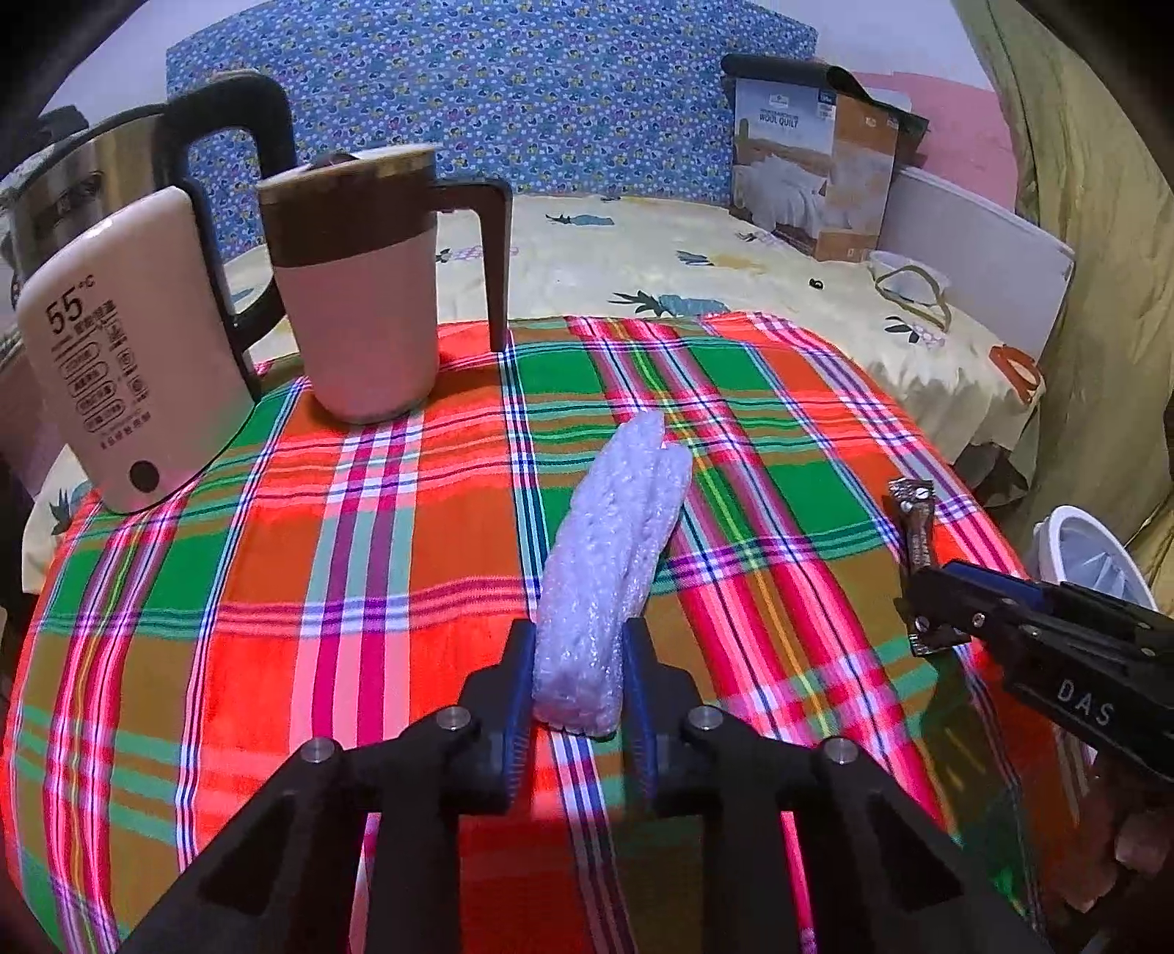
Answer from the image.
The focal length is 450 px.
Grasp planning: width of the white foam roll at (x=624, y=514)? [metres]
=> It's about 0.034 metres across.
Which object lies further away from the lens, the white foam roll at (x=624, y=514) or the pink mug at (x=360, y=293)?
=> Farther: the pink mug
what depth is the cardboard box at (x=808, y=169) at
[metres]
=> Close to 0.791 metres.
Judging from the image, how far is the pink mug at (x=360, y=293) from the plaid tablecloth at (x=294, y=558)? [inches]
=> Roughly 4.5 inches.
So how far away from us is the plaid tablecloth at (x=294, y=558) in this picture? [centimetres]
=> It's roughly 15.3 centimetres from the lens.
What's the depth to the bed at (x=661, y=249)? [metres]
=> The bed at (x=661, y=249) sits about 0.749 metres away.
